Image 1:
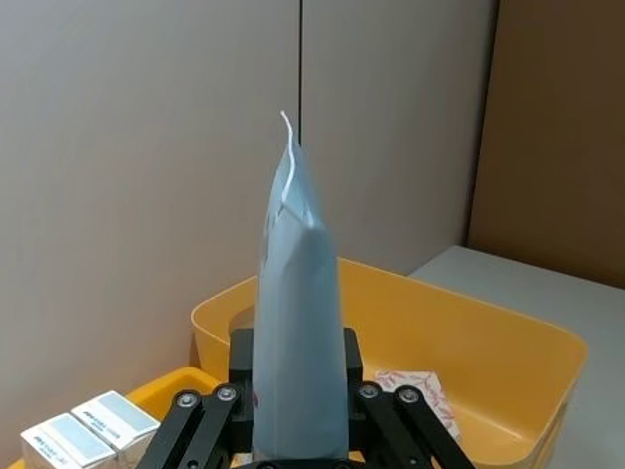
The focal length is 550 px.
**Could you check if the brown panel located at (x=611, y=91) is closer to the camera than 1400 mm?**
yes

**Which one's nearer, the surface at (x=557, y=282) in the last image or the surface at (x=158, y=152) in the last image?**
the surface at (x=158, y=152) in the last image

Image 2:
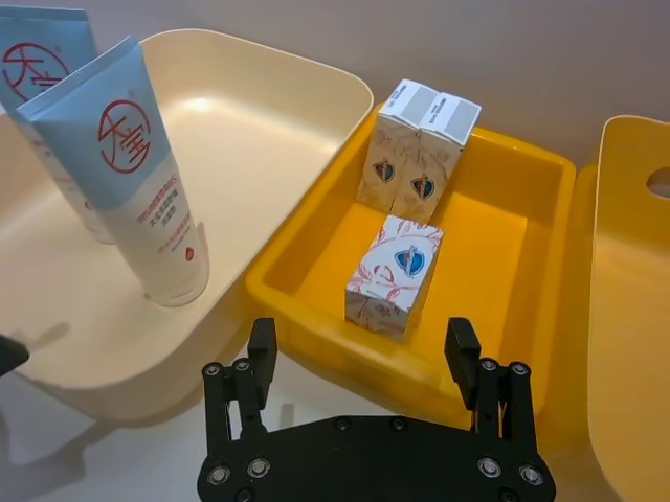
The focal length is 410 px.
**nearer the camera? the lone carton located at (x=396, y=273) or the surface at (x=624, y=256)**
the lone carton located at (x=396, y=273)

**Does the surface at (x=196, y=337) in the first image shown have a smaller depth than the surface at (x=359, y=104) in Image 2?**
no

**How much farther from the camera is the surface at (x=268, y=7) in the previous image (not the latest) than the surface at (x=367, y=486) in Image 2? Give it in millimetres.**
383 mm

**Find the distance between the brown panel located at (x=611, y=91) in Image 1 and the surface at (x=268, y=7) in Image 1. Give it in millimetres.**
540 mm

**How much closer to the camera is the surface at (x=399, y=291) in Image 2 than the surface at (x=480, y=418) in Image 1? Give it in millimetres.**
339 mm

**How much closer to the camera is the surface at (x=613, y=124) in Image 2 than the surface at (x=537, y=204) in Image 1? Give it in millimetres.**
569 mm

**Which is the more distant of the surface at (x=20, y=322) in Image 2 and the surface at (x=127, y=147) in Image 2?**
the surface at (x=20, y=322) in Image 2

